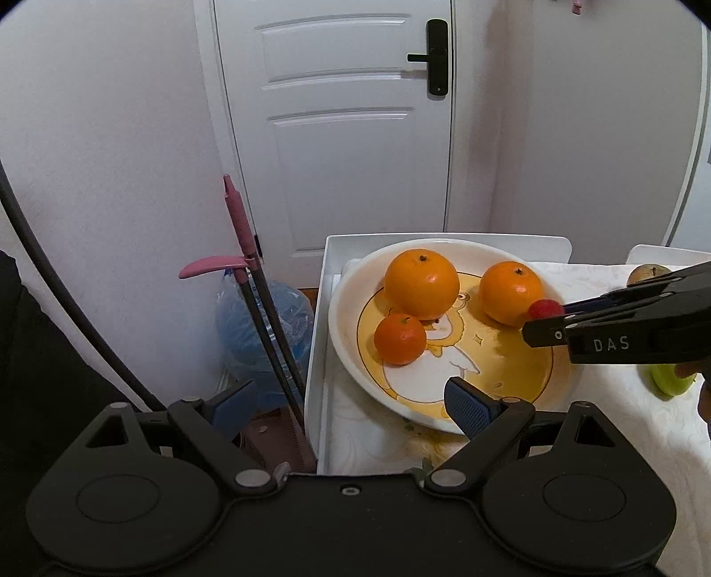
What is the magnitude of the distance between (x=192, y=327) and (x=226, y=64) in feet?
2.887

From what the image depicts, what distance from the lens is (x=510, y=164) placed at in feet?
3.215

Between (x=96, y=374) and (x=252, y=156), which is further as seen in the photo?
(x=252, y=156)

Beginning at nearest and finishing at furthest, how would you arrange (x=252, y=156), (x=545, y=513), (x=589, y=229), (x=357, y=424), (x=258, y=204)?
(x=545, y=513) → (x=357, y=424) → (x=589, y=229) → (x=252, y=156) → (x=258, y=204)

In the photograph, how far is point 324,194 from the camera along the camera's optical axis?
46.98 inches

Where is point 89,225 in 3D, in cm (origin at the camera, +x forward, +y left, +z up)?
(46.7, 49.3, 15.5)

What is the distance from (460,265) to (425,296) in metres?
0.091

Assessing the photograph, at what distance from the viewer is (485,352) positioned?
244 mm

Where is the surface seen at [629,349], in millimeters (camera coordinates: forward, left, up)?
(99, -114, -17)

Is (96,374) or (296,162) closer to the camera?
(96,374)

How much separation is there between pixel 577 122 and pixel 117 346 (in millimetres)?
1143

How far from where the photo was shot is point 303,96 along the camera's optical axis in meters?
0.935

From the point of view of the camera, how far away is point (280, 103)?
3.112ft

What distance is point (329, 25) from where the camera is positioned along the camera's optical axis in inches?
30.11

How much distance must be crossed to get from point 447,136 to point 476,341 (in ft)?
3.355

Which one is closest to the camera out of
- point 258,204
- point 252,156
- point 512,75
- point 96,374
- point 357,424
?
point 357,424

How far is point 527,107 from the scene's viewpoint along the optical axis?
2.516 ft

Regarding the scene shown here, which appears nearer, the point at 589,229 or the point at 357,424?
the point at 357,424

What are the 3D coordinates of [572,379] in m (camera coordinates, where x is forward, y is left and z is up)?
(0.185, -0.150, -0.049)

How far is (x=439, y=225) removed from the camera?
4.184 feet

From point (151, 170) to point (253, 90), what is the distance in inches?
19.58

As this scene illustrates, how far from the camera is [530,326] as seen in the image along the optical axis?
0.185 metres

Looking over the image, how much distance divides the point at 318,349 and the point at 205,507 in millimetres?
168
